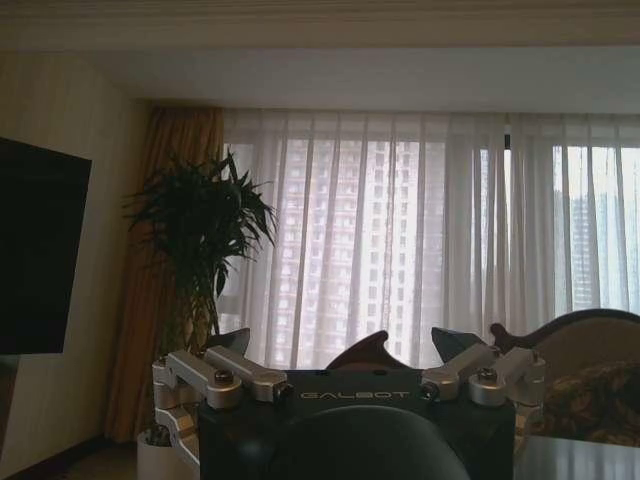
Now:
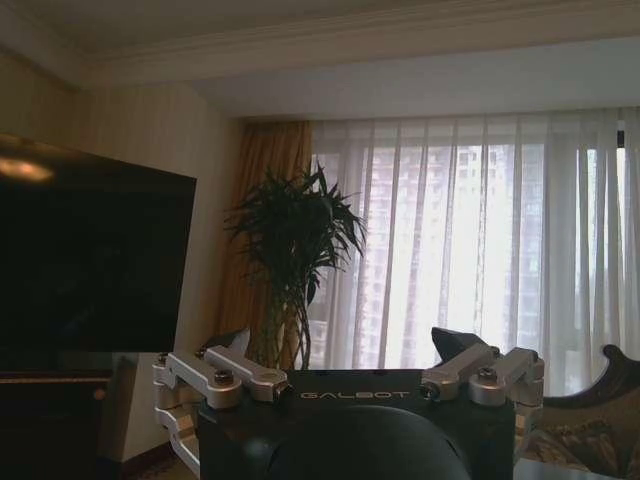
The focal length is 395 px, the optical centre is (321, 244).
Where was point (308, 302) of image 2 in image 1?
[217, 294]
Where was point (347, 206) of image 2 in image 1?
[258, 195]
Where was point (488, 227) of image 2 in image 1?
[395, 219]
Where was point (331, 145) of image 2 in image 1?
[244, 134]
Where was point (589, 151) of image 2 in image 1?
[482, 151]
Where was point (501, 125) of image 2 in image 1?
[407, 123]
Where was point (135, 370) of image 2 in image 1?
[15, 375]
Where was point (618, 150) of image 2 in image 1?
[505, 151]
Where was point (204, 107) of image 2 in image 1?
[102, 84]
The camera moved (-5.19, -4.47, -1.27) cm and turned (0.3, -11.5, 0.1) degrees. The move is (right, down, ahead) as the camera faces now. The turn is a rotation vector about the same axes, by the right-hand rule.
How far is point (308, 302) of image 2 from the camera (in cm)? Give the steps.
In image 1: (217, 294)
Lens distortion: small
Without the rotation = (217, 294) rotated by (-0.3, 11.5, -0.1) degrees = (299, 295)
Disparity in x = 299 - 308 = -9 px, too small to triangulate
Depth ≈ 222.0 cm
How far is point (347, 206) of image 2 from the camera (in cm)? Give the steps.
In image 1: (258, 195)
Lens distortion: small
Without the rotation = (258, 195) rotated by (-0.3, 11.5, -0.1) degrees = (338, 198)
Disparity in x = 338 - 347 = -9 px, too small to triangulate
Depth ≈ 211.0 cm
